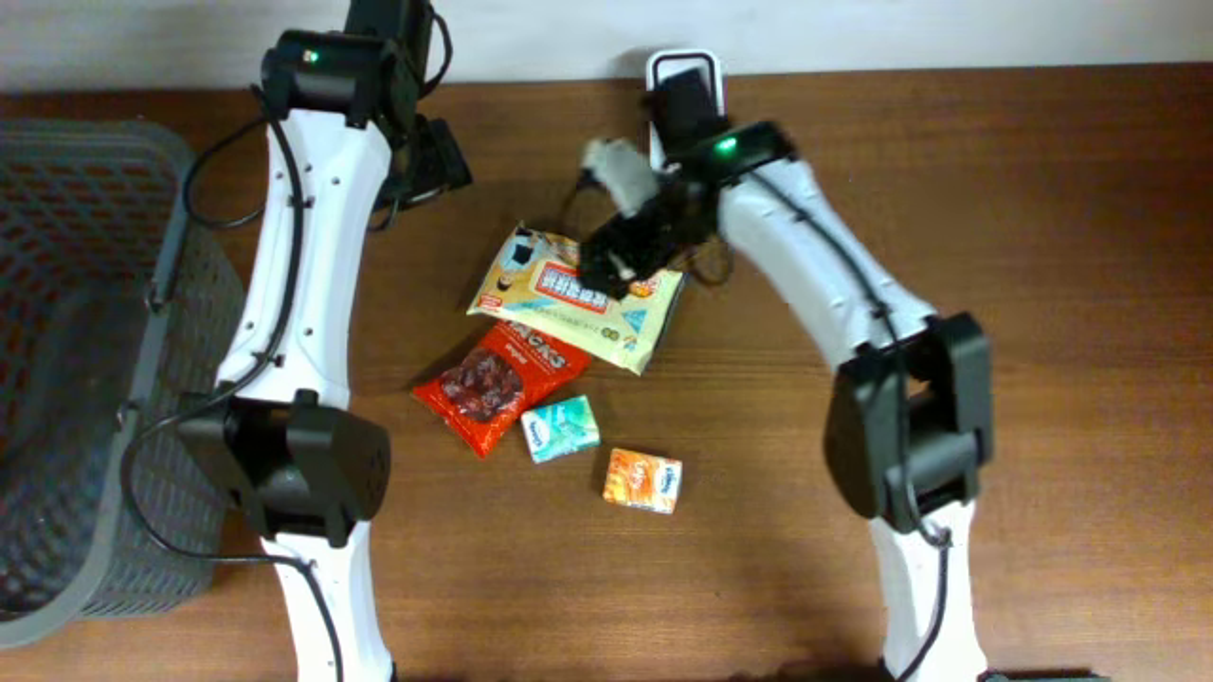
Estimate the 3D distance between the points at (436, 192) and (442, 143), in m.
0.05
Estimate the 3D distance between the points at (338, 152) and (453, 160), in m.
0.23
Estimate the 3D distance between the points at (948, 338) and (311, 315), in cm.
37.9
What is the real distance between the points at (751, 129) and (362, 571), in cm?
43.8
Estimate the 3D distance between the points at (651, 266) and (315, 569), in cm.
39.4
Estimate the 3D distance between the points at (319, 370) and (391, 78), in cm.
19.0
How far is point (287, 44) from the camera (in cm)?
54.1
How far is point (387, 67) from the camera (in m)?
0.54
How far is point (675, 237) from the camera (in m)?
0.78
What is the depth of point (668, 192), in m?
0.76
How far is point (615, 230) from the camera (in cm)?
79.2
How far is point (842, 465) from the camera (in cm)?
58.2
